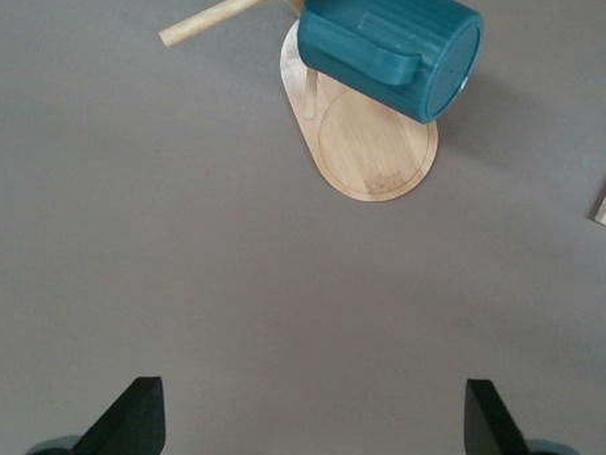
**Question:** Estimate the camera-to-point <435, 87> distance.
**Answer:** 303mm.

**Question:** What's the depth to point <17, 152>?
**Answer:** 620mm.

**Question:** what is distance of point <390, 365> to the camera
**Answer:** 611mm.

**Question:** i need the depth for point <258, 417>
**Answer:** 648mm.

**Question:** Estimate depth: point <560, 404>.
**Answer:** 592mm.

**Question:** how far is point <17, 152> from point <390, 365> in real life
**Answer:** 504mm.

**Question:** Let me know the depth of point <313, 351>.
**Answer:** 620mm.

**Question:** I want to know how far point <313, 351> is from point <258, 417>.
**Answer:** 115mm.

